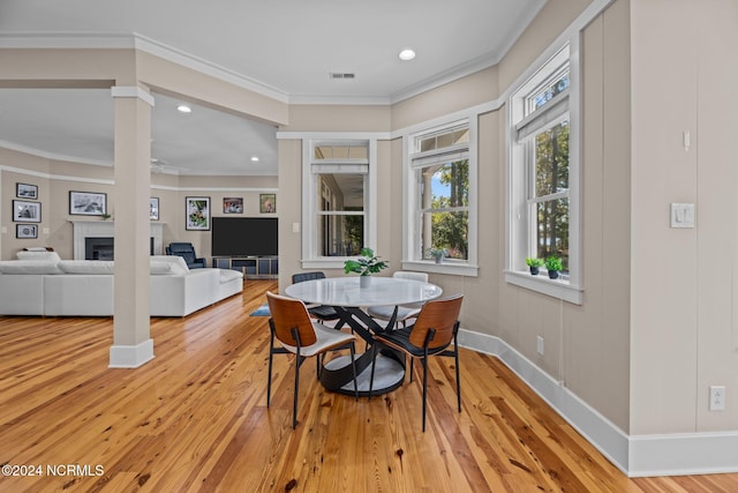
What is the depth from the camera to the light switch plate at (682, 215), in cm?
156.7
